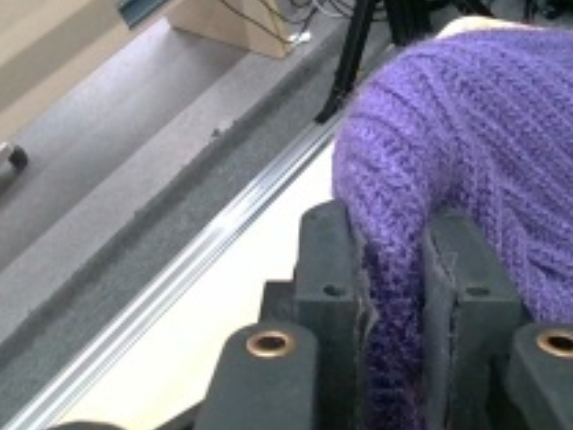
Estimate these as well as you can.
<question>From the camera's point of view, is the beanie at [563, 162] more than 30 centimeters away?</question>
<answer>no</answer>
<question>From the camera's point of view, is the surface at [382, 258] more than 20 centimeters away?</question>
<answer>no</answer>
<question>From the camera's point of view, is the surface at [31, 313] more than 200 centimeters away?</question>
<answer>no</answer>
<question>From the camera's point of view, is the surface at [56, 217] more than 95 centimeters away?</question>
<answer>yes</answer>
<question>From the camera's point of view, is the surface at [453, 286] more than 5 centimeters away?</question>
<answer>yes</answer>
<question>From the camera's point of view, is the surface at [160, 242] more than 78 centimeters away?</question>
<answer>yes</answer>
